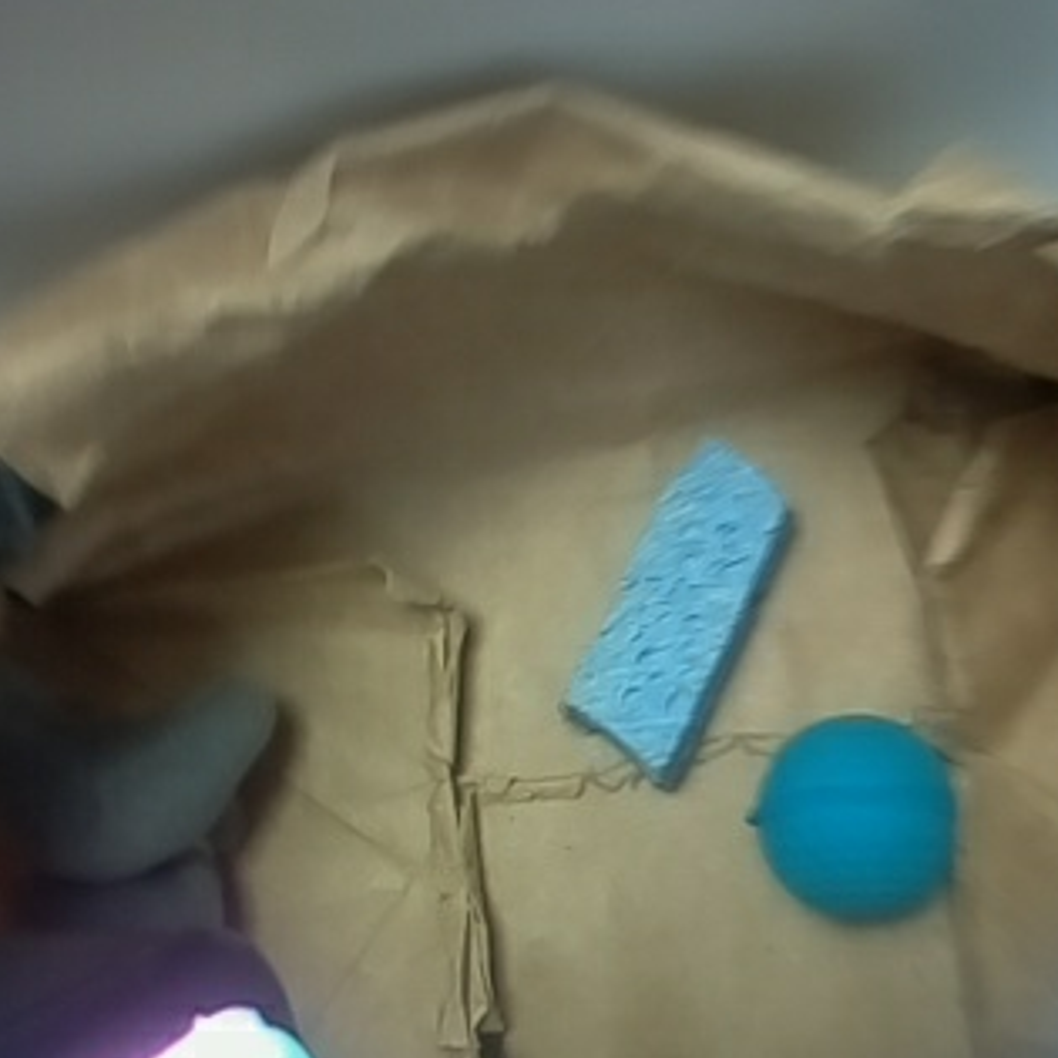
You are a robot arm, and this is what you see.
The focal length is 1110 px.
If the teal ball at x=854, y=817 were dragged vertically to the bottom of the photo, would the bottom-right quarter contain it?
yes

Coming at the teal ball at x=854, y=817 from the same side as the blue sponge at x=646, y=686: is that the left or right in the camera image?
left

